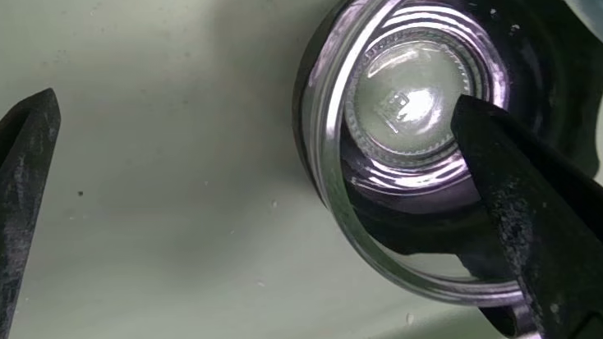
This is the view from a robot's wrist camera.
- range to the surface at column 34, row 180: 3.9 inches
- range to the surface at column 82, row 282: 6.2 inches
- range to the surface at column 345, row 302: 6.9 inches
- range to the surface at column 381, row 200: 6.3 inches
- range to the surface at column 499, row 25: 5.7 inches
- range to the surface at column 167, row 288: 6.4 inches
